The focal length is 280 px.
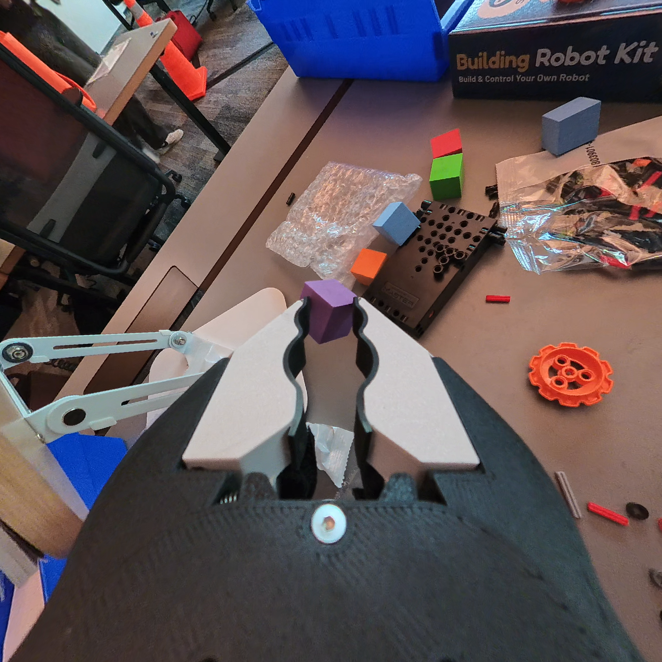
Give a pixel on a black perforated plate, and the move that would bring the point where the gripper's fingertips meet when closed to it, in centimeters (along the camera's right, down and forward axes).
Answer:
(440, 265), offset (8.4, -3.5, 6.1)

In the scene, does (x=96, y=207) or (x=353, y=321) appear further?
(x=96, y=207)

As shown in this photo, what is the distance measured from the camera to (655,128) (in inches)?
7.79

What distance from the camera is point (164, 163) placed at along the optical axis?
2.44m

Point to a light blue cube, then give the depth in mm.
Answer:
(395,222), 229 mm

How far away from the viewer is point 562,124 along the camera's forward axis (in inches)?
8.06

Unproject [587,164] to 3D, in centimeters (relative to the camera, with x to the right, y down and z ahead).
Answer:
(19.0, -12.3, 20.6)

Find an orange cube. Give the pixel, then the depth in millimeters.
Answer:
(368, 266), 249 millimeters

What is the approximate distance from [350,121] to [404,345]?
379 millimetres

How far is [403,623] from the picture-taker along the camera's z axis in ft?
0.13

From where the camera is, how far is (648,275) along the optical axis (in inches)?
7.02

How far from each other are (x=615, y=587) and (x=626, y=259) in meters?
0.19

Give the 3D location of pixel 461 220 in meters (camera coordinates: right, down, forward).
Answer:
(0.104, -0.088, 0.222)

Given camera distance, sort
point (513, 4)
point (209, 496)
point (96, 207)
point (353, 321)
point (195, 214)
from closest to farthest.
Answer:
point (209, 496), point (353, 321), point (513, 4), point (195, 214), point (96, 207)

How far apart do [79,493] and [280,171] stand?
1.431 ft

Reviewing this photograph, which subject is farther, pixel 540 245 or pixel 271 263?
pixel 271 263

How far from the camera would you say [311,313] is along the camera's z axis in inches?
5.98

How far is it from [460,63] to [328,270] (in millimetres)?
230

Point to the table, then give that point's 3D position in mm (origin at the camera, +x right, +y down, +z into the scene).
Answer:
(497, 379), at (118, 35, 198)

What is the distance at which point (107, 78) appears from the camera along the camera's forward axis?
1293 mm

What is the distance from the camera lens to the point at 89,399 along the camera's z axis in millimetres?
159
